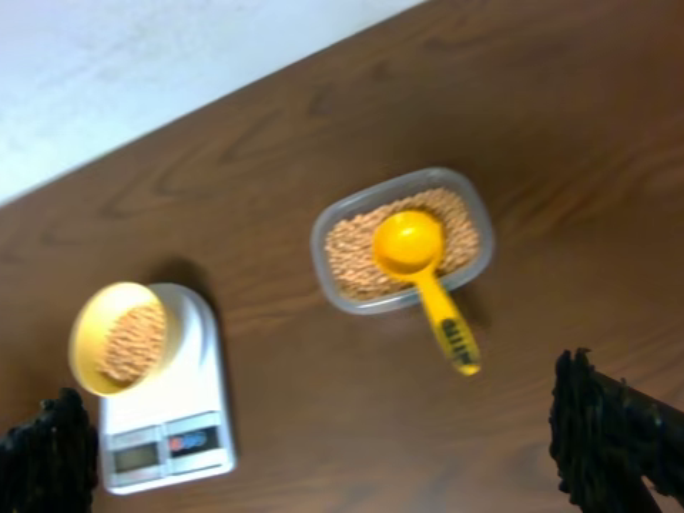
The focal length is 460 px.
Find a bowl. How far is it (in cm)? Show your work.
Location: (124, 297)
Endpoints: (97, 292), (142, 382)
Apparent size = √((142 - 97)² + (382 - 292)²) = 101 px
Actual size ≈ 11.0 cm
Distance = focal length × actual size / apparent size = 460 × 11.0 / 101 = 50.1 cm
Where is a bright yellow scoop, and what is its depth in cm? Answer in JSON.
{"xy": [409, 240], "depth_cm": 43.6}
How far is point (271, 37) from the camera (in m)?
0.595
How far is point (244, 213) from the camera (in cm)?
58.4
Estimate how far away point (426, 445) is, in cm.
42.4
